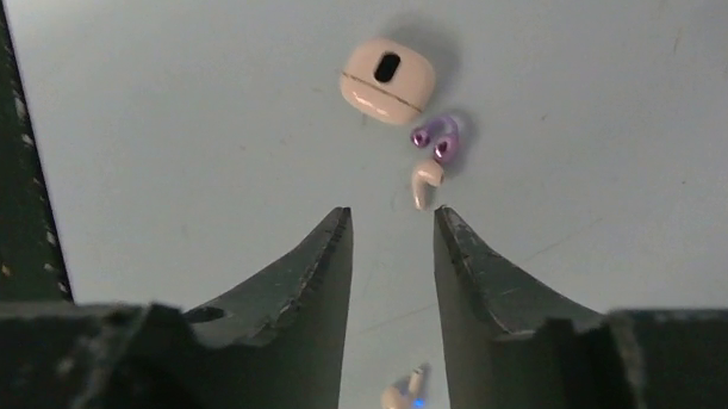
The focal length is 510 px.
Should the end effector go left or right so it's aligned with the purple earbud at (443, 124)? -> right
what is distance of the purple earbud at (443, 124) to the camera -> 304 mm
